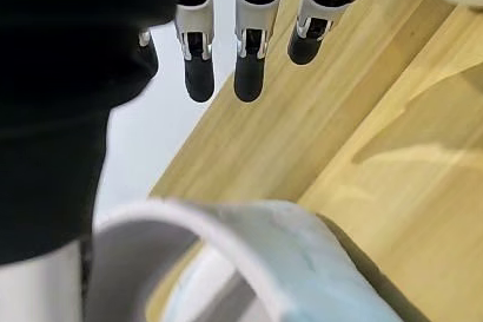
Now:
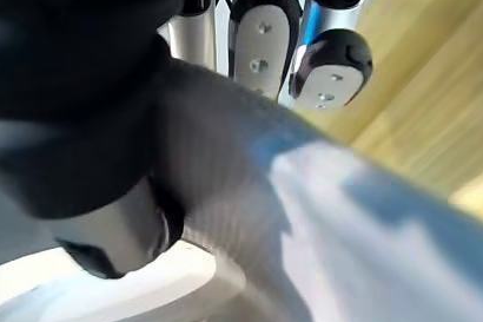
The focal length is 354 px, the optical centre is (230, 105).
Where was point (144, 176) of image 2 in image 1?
on the gripper
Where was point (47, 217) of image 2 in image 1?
on the gripper
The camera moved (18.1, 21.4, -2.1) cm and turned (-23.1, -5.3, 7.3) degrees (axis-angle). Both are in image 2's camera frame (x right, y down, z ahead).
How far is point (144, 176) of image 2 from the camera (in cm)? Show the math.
Same point in image 1: it moves with the camera, so can't triangulate
Depth ≈ 6.9 cm
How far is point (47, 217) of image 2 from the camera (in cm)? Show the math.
Same point in image 1: it moves with the camera, so can't triangulate
Depth ≈ 6.3 cm
